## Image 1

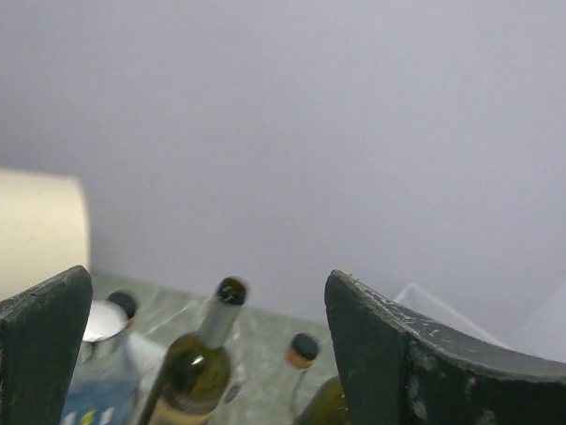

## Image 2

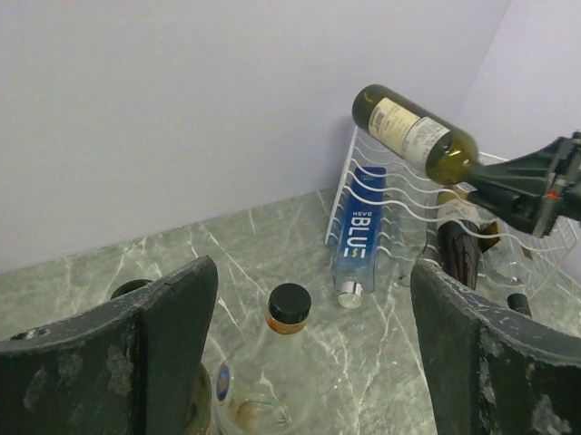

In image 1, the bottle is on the left.
